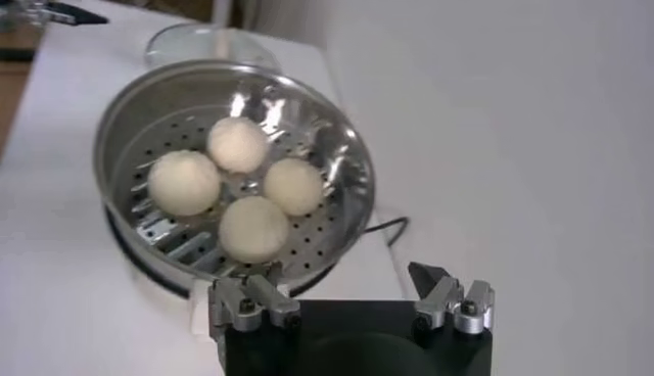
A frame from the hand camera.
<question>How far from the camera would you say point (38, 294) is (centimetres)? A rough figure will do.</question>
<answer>About 41 centimetres</answer>
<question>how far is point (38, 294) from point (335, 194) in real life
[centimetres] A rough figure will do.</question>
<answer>About 38 centimetres</answer>
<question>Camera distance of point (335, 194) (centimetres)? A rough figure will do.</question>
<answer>About 45 centimetres</answer>
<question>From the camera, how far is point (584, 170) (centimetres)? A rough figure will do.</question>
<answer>About 34 centimetres</answer>
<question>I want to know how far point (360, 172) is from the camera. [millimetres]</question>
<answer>About 425 millimetres</answer>
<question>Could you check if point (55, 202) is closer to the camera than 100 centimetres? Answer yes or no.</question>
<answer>Yes</answer>
